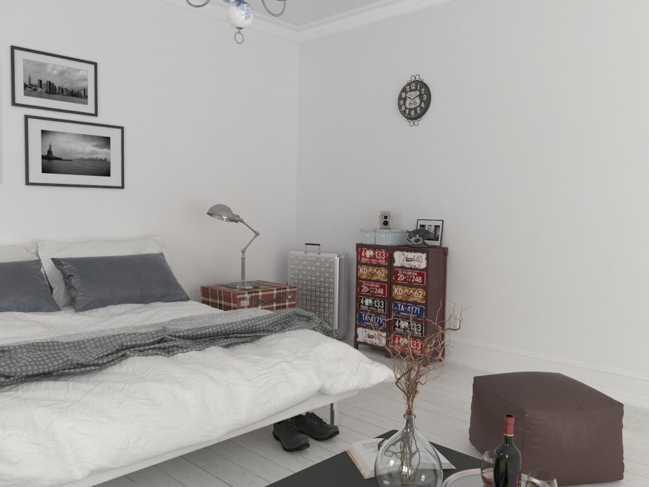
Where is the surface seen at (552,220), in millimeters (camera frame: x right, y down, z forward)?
(1610, -163, 3972)

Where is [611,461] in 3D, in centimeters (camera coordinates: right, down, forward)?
(129, 98, 252)

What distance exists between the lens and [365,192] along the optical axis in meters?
5.15

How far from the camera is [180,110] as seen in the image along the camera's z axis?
4781 millimetres

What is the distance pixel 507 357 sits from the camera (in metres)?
4.23

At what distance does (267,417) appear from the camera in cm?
252

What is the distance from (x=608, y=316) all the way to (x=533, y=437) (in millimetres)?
1639

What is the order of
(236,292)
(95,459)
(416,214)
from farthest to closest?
(416,214), (236,292), (95,459)

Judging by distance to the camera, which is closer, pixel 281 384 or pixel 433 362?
pixel 281 384

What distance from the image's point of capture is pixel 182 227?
4858 millimetres

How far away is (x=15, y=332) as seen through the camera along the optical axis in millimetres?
3020

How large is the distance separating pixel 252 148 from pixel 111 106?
1.40m

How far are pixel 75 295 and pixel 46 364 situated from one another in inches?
55.4

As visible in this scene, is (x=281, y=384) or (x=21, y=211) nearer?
(x=281, y=384)

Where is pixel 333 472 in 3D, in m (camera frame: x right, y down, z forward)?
(0.03, 0.80, 1.96)

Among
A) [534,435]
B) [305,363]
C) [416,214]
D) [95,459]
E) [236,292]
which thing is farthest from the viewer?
[416,214]

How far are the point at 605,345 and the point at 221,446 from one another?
2.58 m

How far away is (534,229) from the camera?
4.06 meters

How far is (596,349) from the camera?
3.79 metres

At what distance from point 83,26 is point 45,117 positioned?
76 cm

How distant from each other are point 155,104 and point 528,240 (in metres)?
3.12

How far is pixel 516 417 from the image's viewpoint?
2.51 m
